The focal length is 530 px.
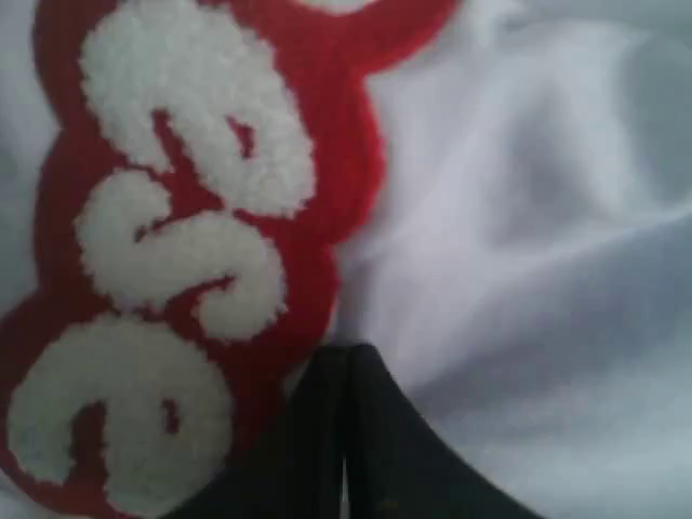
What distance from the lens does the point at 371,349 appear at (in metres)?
0.11

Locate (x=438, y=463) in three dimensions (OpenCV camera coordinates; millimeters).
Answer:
(13, 31, 73)

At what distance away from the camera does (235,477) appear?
6.9 cm

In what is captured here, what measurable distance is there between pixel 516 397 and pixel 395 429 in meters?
0.05

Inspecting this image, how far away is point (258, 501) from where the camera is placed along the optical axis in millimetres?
63

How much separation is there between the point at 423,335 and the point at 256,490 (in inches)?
2.48

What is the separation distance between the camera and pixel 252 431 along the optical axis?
0.12m

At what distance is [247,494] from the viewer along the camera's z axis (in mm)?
65

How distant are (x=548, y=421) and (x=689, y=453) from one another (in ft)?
0.10

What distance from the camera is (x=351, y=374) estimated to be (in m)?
0.10

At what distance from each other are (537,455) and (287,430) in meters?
0.07

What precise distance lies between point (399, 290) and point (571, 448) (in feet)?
0.18

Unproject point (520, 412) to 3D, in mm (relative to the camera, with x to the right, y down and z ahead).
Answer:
(41, 40, 124)

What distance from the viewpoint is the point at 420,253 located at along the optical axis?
118 mm

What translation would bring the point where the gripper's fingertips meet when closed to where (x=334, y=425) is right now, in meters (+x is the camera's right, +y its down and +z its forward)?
(-0.001, -0.002, -0.034)

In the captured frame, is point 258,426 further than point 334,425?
Yes

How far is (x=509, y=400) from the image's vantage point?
0.407 ft

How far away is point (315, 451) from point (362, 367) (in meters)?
0.03

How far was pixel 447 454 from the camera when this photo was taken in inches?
3.00

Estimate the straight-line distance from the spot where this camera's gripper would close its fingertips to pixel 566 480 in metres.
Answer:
0.06

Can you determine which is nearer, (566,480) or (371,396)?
(371,396)

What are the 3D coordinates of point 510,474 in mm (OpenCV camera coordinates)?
(39, 55, 125)
